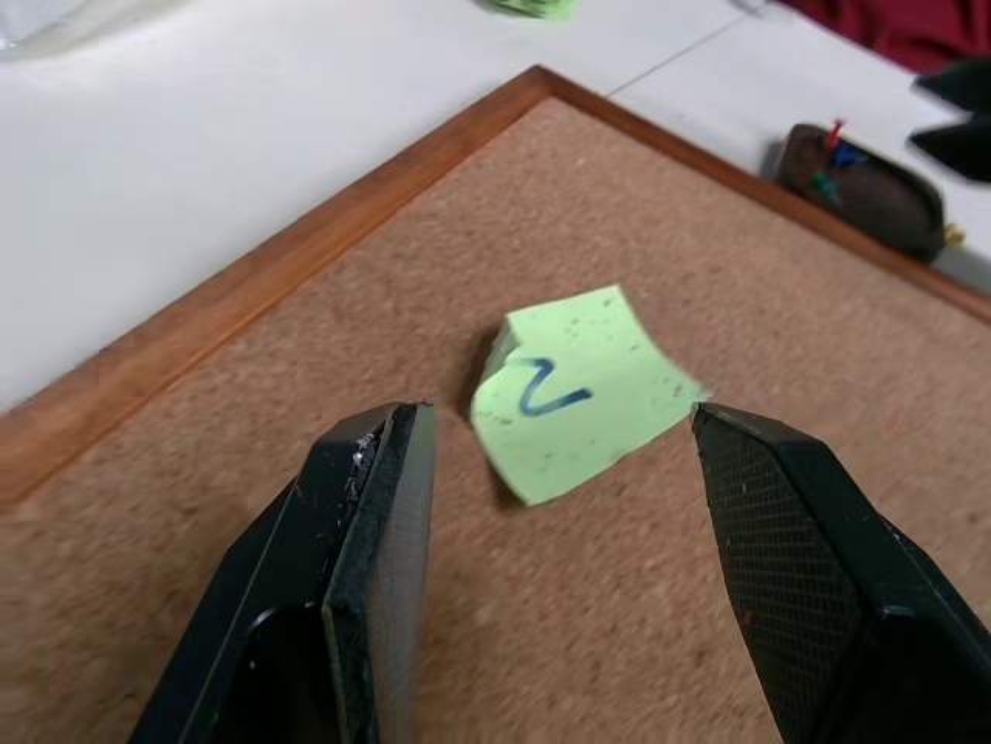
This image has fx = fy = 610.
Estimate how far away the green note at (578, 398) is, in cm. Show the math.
Physical size ≈ 5.3 cm
Edges: (520, 310), (619, 459)
Apparent size = √((619 - 520)² + (459 - 310)²) = 179 px
Depth = focal length · physical size / apparent size = 610 · 5.3 / 179 = 18.1 cm
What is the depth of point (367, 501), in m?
0.069
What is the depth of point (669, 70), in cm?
36.1
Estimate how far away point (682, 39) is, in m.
0.404
